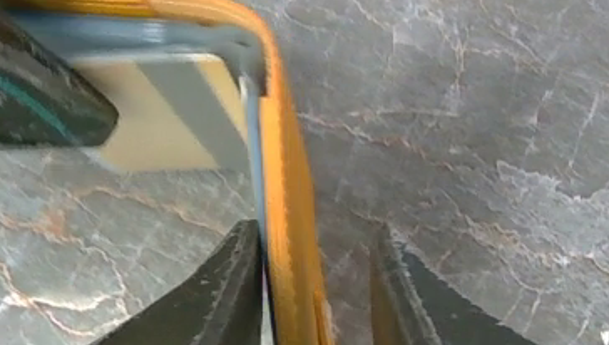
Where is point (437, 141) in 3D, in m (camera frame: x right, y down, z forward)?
(0.044, -0.010, 0.237)

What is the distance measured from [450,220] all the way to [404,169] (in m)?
0.022

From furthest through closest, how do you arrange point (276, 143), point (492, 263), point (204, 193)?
point (204, 193)
point (492, 263)
point (276, 143)

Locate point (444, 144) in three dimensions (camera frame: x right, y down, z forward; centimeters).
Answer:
(4.6, -0.9, 23.6)

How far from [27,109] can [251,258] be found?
0.067 m

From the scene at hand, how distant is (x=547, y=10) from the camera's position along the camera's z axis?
244 mm

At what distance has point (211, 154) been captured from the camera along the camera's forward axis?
0.717ft

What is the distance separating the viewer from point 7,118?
0.157 metres

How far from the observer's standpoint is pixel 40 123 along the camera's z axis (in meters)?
0.162

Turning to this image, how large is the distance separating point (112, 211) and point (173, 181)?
0.90 inches

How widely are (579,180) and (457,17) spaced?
6.9 cm

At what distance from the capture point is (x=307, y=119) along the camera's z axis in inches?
9.69

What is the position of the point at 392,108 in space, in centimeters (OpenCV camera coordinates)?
(3.0, -2.2, 24.3)

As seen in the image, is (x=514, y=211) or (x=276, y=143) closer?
(x=276, y=143)

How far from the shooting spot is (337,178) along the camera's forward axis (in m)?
0.238

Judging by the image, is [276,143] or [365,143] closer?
[276,143]

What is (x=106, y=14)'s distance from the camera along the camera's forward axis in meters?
0.158

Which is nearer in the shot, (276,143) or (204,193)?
(276,143)

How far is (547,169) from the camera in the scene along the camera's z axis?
228 mm

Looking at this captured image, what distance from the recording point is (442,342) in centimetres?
8.5

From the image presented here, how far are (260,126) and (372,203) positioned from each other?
0.317ft

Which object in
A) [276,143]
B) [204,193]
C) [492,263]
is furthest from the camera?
[204,193]
